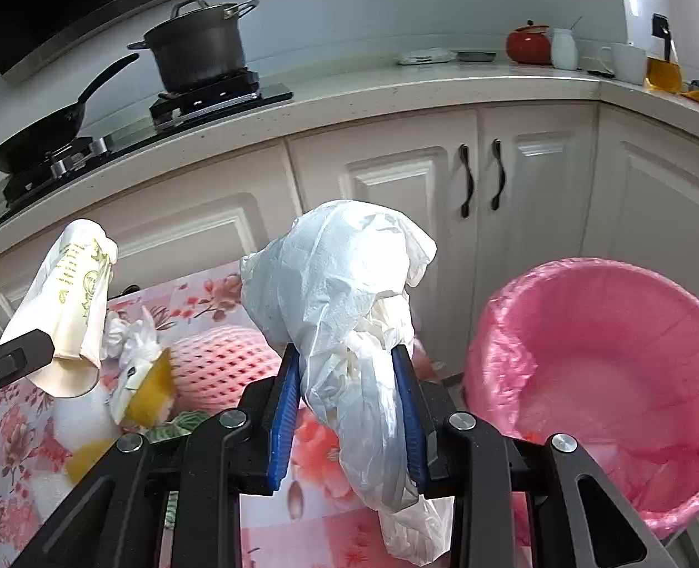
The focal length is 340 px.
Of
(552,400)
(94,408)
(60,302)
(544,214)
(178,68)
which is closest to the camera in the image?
(60,302)

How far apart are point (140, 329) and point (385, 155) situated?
1.321ft

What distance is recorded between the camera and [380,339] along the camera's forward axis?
110 millimetres

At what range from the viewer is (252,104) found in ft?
1.407

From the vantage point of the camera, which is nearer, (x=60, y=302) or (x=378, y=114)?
(x=60, y=302)

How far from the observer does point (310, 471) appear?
0.235m

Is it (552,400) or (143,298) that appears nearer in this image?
(552,400)

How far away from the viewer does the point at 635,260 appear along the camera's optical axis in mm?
510

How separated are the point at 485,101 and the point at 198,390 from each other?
1.653ft

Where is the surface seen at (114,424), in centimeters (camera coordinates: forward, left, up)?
(26.3, 23.3, -14.4)

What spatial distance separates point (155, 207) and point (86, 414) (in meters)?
0.315

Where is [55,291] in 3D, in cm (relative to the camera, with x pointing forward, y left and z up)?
(13.5, 15.8, -0.6)

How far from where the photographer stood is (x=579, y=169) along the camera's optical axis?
0.558 meters

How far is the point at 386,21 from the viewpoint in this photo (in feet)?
2.609

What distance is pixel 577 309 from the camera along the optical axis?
275 mm

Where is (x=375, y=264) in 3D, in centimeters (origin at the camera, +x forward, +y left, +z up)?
(11.0, -0.8, 0.6)

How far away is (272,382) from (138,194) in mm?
453

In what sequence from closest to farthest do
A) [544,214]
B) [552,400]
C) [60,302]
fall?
[60,302] → [552,400] → [544,214]

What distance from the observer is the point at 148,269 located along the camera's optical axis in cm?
49.2

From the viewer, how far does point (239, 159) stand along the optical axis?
0.430 meters

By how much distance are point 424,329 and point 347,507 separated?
21.10 inches

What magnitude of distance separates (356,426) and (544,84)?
0.575 m

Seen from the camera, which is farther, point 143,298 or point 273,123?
point 143,298
